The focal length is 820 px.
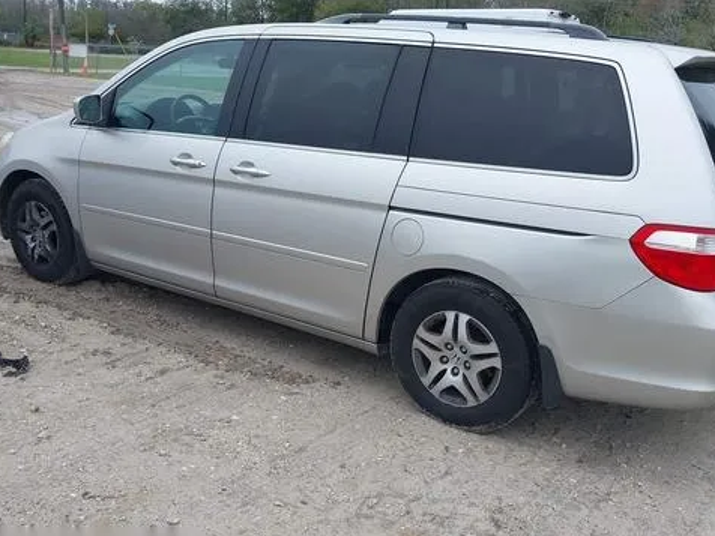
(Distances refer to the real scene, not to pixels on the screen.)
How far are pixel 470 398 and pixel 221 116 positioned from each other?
6.79 feet

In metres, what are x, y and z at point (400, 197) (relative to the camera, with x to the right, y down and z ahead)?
(0.20, -0.32, 3.78)

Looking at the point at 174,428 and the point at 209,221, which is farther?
the point at 209,221

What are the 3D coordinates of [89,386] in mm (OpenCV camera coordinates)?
(-1346, 595, 4181)

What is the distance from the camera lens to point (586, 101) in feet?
11.4

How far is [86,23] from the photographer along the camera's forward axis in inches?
2130

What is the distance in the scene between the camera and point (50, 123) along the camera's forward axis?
5466 mm

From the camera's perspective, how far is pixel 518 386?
3608 millimetres

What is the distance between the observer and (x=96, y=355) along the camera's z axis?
4.57m

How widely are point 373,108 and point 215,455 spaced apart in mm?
1784

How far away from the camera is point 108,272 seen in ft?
17.8

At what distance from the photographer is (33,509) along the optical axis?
3.13 metres

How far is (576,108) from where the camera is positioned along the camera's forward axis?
349cm

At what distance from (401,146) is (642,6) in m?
57.3

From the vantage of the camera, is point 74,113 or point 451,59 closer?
point 451,59

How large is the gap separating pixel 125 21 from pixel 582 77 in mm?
66759

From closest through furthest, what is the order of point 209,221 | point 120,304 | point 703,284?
1. point 703,284
2. point 209,221
3. point 120,304

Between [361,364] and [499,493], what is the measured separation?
140cm

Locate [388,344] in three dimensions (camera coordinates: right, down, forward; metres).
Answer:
(0.15, 0.38, 4.10)

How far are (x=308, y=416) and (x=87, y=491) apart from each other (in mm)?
1098

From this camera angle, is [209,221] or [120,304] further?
[120,304]

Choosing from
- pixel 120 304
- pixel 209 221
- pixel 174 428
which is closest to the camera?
pixel 174 428

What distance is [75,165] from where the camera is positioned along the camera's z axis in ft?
17.0
